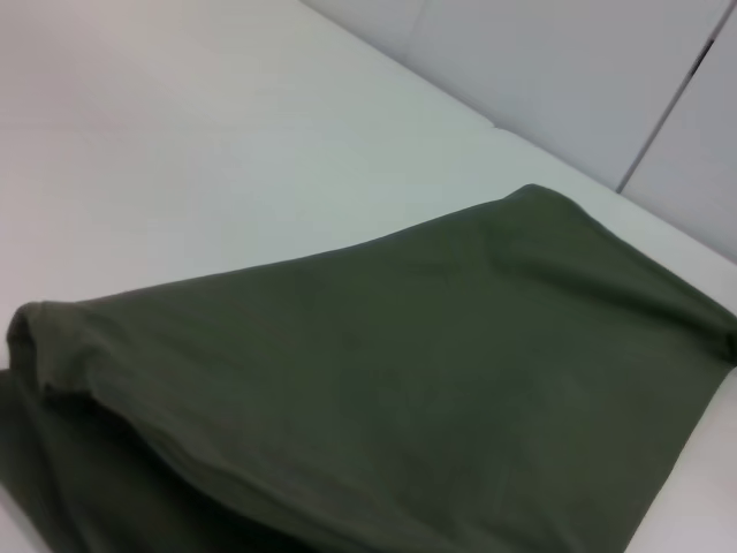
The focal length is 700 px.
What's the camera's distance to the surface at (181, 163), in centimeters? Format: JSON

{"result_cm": 49.5}

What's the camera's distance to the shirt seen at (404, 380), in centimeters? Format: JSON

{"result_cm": 36.8}

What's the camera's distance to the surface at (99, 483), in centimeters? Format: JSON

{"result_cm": 24.1}

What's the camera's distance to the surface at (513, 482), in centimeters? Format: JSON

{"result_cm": 32.9}

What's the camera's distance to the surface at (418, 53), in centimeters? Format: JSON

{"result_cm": 103.5}

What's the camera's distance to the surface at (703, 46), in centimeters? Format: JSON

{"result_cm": 80.0}

